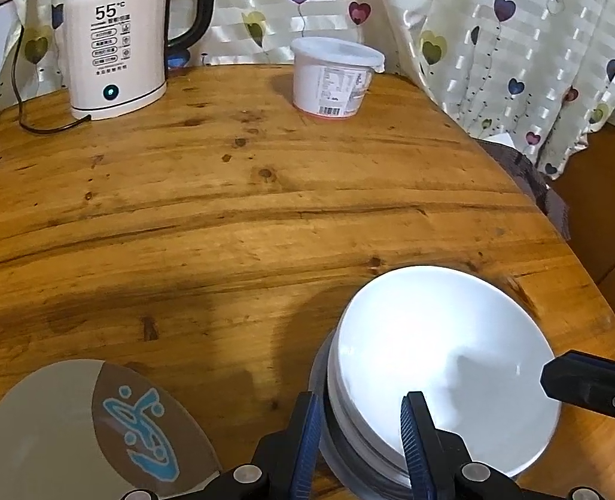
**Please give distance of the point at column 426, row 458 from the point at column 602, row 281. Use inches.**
Around 42.6 in

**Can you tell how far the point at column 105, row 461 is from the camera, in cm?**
Around 13.9 cm

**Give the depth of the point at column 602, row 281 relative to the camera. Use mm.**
Around 799 mm

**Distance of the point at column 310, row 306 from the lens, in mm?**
Around 249 mm

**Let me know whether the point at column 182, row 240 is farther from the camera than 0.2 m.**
Yes

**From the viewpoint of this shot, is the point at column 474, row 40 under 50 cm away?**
No

